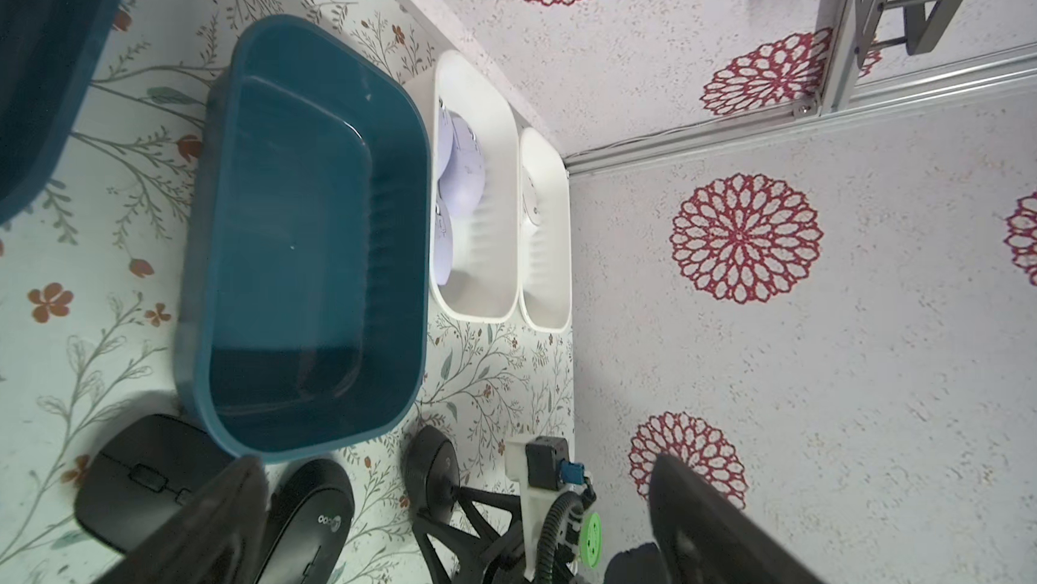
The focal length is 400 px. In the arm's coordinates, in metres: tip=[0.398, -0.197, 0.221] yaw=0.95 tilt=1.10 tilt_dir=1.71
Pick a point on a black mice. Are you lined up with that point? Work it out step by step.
Black mice: at (163, 458)
Where the gripper would land, going straight down: (464, 474)
Error right in the picture ≈ 0.010 m (measured in the arm's xy plane; from this camera angle, the point appears left of the landing spot)
Error up in the picture ≈ -0.029 m (measured in the arm's xy plane; from this camera angle, the point appears above the landing spot)
Picture right, in the arm's axes = (cos(yaw), sin(yaw)) = (cos(0.95), sin(0.95)) = (0.582, 0.813)
Picture up, in the arm's axes = (-sin(yaw), cos(yaw)) = (-0.813, 0.582)
Move = error right × picture right + error up × picture up = 0.010 × (0.582, 0.813) + (-0.029) × (-0.813, 0.582) = (0.029, -0.009) m
New position = tip + move = (0.398, -0.197) + (0.029, -0.009) = (0.427, -0.206) m
Distance to move = √(0.029² + (-0.009)²) = 0.030 m
Lined up (within 0.02 m)? 0.030 ≥ 0.02, so no
